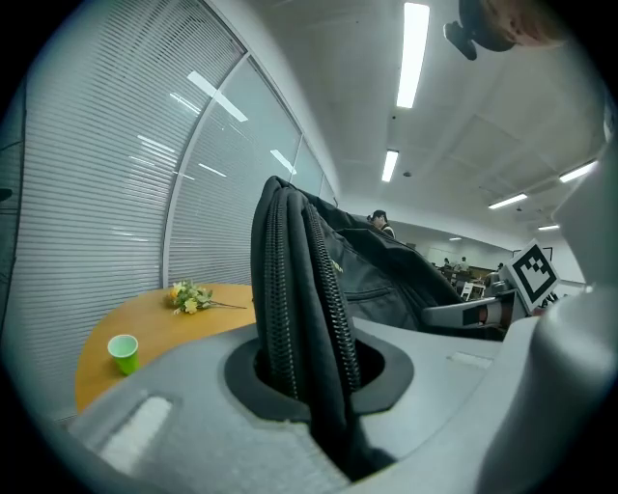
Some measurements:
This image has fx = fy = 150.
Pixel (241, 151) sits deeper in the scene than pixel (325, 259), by 0.803 metres.
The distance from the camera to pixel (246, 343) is 0.067 metres.
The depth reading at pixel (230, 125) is 0.729 metres.
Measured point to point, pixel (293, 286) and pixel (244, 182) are 1.163 metres apart.
